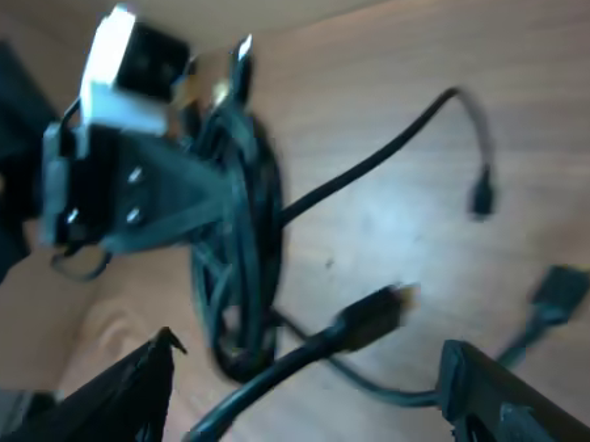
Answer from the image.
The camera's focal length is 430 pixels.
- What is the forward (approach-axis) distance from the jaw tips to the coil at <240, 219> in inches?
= 2.5
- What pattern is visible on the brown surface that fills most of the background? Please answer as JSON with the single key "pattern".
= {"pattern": "wood grain"}
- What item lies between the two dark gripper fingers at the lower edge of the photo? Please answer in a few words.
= A dark cable with a connector
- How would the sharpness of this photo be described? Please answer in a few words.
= Blurry and soft overall
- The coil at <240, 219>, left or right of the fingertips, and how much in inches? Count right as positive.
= -1.0
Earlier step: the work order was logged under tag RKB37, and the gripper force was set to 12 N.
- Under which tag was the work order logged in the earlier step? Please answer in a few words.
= RKB37
